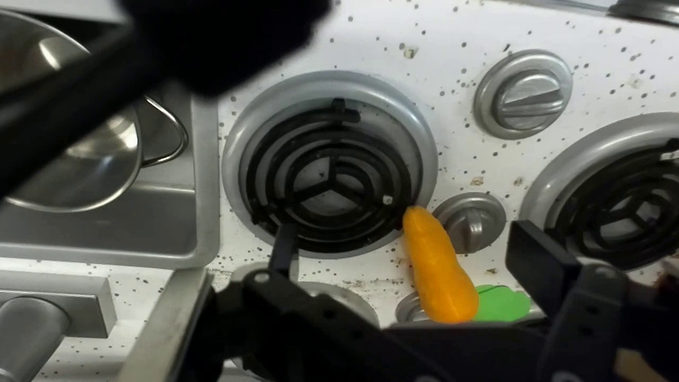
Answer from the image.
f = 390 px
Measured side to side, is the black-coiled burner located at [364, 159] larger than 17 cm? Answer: No.
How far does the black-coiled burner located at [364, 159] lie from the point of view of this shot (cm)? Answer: 22.5
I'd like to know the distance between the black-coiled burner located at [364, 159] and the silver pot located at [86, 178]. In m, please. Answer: 0.189
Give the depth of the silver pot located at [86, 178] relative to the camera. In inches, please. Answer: 10.3
